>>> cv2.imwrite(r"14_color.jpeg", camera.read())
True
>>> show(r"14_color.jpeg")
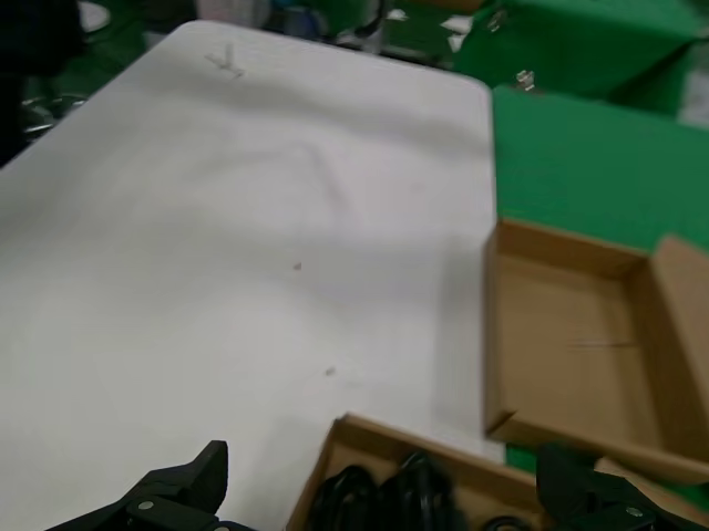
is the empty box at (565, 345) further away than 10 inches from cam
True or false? true
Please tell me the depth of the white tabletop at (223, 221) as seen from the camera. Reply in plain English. From where the picture was taken, the white tabletop at (223, 221) is about 19.8 inches away.
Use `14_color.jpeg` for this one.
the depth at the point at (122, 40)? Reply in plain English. Relative to the camera, the point at (122, 40) sits at a depth of 84.3 inches.
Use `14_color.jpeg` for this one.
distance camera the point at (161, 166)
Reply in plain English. The point at (161, 166) has a depth from the camera of 21.6 inches.
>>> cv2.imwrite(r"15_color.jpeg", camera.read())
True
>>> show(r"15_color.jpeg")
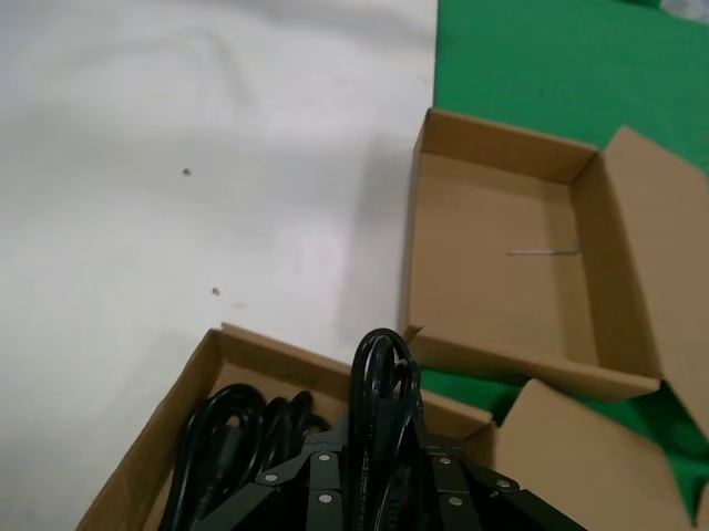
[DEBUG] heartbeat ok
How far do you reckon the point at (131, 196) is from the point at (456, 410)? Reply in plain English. The actual distance between the point at (131, 196) and the point at (456, 410) is close to 12.4 inches.
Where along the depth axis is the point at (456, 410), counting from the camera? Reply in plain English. From where the picture was taken, the point at (456, 410) is about 10.6 inches away.
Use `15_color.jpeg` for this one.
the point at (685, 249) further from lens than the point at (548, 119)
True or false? false
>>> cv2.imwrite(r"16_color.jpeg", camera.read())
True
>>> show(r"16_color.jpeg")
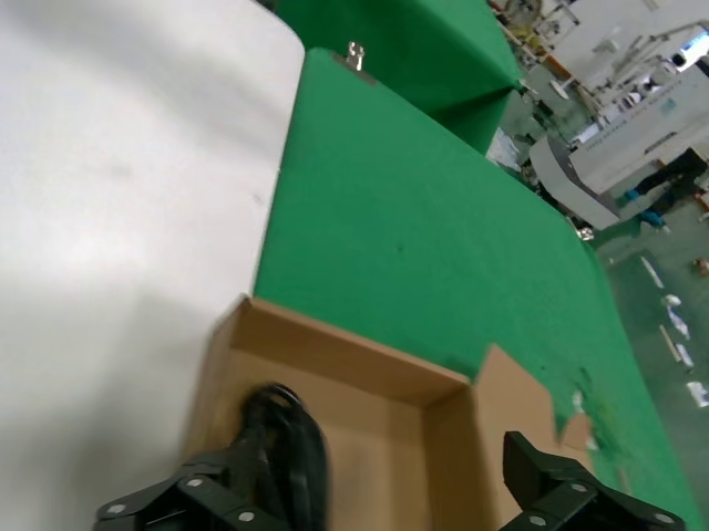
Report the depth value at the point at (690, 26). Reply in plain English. As far as I can tell, the point at (690, 26) is 209.6 inches from the camera.
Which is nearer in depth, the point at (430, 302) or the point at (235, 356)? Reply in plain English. Looking at the point at (430, 302) and the point at (235, 356), what sits nearer the lens is the point at (235, 356).
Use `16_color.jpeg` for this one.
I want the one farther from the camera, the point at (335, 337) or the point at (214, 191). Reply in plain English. Of the point at (335, 337) and the point at (214, 191), the more remote from the camera is the point at (214, 191).
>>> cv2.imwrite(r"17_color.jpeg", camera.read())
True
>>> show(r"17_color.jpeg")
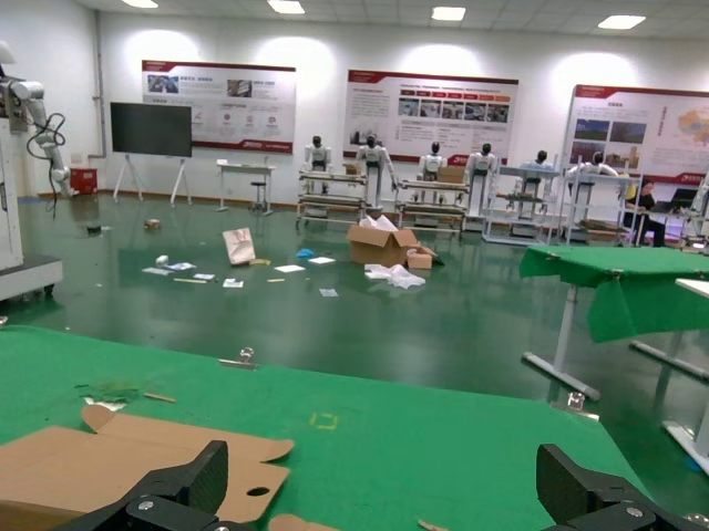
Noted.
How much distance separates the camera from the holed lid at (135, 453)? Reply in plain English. Relative to the camera, the holed lid at (135, 453) sits at a depth of 21.2 inches.
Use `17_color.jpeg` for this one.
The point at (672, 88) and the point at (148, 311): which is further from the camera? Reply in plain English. Comparing how far the point at (672, 88) and the point at (148, 311) are from the camera, the farther is the point at (672, 88).
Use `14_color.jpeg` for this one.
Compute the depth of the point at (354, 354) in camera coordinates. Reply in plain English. The point at (354, 354) appears at a camera distance of 16.3 inches.
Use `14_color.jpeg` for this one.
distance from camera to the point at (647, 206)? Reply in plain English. The estimated depth of the point at (647, 206) from the camera is 25.2 inches.
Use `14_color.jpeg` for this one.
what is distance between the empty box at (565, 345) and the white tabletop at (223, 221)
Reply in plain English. The distance from the empty box at (565, 345) to the white tabletop at (223, 221) is 15.8 inches.
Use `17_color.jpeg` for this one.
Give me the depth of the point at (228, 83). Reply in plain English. The photo places the point at (228, 83) at a depth of 269.4 inches.
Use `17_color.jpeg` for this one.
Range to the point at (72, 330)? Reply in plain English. The point at (72, 330) lies at roughly 106.1 inches from the camera.
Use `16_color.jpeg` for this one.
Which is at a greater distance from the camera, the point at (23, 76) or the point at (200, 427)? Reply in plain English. Between the point at (23, 76) and the point at (200, 427), the one lying at greater depth is the point at (23, 76).
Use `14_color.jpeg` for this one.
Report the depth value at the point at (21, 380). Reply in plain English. Measured from the camera, the point at (21, 380) is 14.0 inches away.
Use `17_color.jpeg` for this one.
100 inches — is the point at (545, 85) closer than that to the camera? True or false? false
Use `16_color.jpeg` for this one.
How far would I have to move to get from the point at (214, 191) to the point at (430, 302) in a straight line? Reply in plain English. The point at (214, 191) and the point at (430, 302) are 8.8 inches apart.
